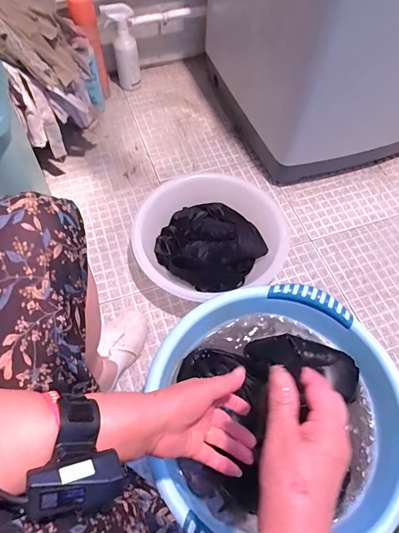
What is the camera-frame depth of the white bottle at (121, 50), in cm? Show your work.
Edge pixels: (114, 3), (137, 87)
Real span across the view: about 24.9 cm
Apparent span = sqrt((137 - 114)^2 + (87 - 3)^2) = 87 px
Focal length: about 380 px
Distance = focal length * real span / apparent span = 380 * 24.9 / 87 = 108.8 cm
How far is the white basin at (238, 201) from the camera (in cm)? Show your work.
Edge pixels: (130, 237), (289, 237)
Real span across the view: about 35.5 cm
Apparent span = 289 - 130 = 159 px
Distance = focal length * real span / apparent span = 380 * 35.5 / 159 = 84.8 cm
